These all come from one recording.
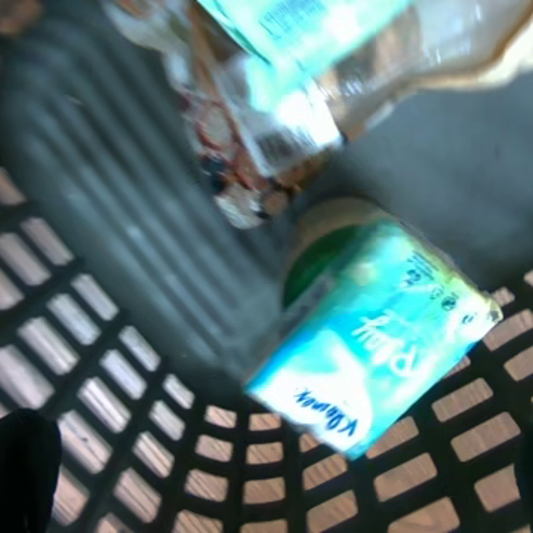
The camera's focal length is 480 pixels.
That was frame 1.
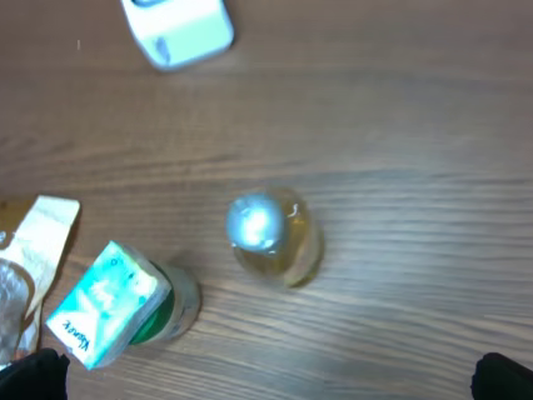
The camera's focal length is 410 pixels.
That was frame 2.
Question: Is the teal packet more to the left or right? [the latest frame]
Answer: left

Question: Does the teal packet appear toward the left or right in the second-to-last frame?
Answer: right

